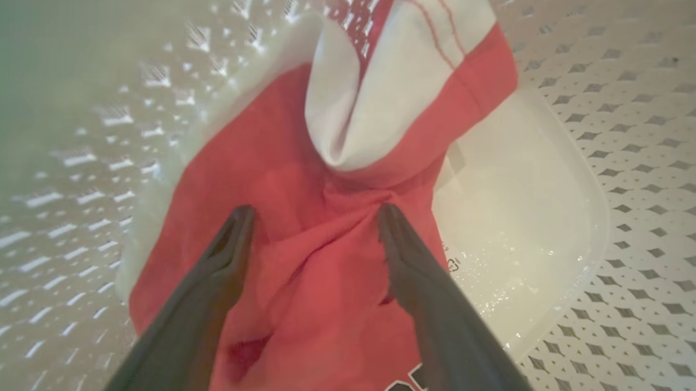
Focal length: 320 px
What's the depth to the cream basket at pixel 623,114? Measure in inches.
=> approximately 5 in
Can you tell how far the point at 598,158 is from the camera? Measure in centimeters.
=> approximately 16 cm
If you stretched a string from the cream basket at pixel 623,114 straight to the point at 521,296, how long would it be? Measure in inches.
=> approximately 5 in
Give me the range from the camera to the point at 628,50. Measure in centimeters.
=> approximately 11 cm
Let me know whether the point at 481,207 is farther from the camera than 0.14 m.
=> yes
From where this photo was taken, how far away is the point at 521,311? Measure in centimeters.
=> approximately 21 cm
